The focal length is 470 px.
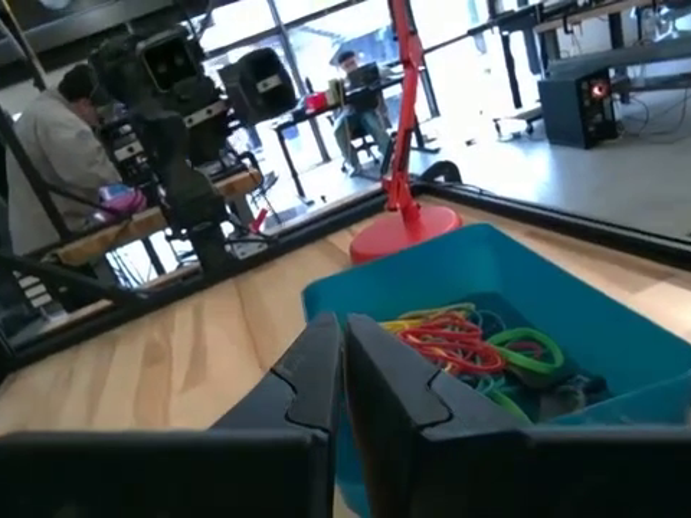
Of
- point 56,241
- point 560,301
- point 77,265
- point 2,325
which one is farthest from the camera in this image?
point 56,241

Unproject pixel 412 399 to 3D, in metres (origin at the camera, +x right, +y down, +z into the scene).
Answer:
(0.009, 0.020, 0.068)

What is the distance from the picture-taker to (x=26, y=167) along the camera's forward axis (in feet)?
5.359

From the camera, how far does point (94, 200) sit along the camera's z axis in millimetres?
1713

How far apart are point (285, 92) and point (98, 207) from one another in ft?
5.012

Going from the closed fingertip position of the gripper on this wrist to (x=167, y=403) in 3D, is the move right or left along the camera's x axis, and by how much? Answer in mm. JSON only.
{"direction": "left", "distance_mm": 181}

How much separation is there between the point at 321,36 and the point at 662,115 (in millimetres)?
2947

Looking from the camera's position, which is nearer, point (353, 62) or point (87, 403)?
point (87, 403)

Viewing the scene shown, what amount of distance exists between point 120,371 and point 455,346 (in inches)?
16.59

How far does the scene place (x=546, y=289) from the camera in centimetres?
36.2

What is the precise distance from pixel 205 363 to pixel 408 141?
0.375m

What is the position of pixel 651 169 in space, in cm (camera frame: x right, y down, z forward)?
(171.4, -50.8, 278.6)

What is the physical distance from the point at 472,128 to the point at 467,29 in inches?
35.69

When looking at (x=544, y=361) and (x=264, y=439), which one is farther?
(x=544, y=361)

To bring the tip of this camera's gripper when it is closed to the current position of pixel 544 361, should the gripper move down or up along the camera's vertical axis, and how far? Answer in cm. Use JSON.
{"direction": "down", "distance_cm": 5.5}

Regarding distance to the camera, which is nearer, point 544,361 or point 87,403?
point 544,361

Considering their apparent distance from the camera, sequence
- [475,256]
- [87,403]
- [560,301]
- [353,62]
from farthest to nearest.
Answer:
[353,62] → [87,403] → [475,256] → [560,301]

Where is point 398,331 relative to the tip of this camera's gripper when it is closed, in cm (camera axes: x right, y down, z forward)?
(4.2, 4.3, 29.1)

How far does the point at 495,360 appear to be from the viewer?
0.336 metres

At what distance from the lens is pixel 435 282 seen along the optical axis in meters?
0.465

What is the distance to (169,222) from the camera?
2.249 ft

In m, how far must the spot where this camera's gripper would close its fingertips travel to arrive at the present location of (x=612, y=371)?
0.261

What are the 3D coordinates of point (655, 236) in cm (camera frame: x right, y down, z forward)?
(27.3, -2.0, 43.8)

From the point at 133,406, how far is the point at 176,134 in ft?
0.945

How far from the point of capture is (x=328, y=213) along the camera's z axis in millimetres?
830

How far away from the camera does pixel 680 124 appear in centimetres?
321.8

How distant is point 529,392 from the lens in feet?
1.029
